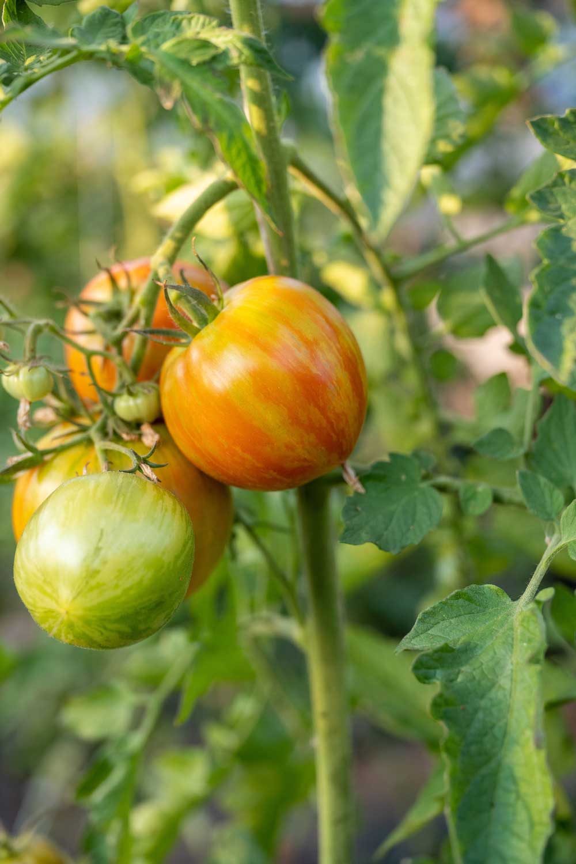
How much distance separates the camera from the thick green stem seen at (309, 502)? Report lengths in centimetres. 46.2 cm.
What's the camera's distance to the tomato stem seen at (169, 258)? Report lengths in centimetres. 42.7 cm.
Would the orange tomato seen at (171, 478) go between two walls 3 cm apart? No.
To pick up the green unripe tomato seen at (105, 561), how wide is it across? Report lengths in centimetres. 6.0 cm.
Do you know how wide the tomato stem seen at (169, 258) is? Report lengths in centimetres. 0.8 cm.
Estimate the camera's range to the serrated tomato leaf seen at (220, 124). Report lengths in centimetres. 35.6 cm.
